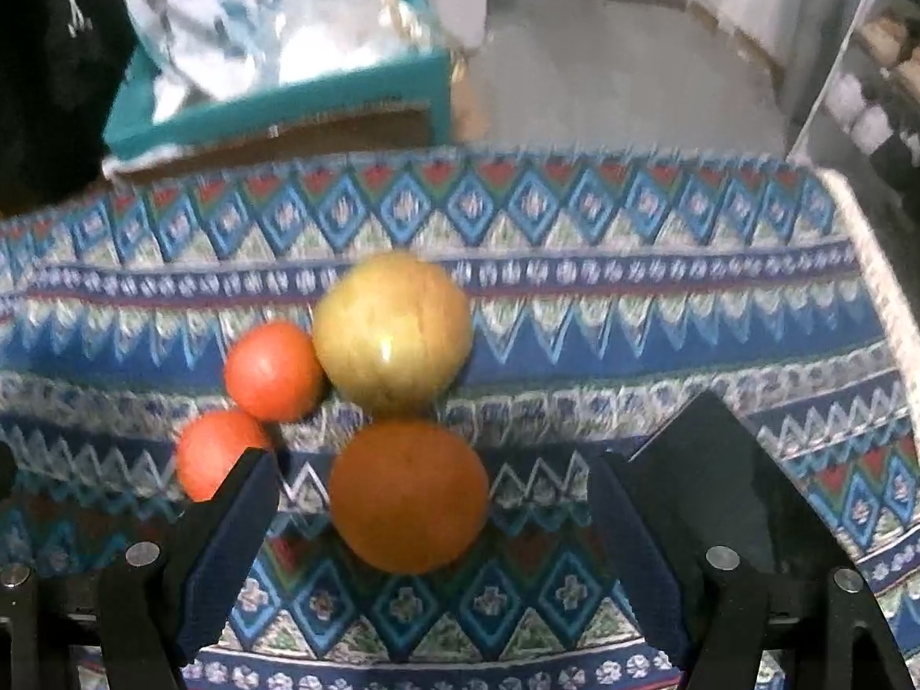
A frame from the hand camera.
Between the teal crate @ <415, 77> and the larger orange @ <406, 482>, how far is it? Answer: approximately 37.7 cm
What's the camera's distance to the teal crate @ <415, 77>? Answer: approximately 40.7 cm
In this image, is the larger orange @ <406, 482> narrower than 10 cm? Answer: yes
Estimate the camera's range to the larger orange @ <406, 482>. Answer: approximately 16.6 cm
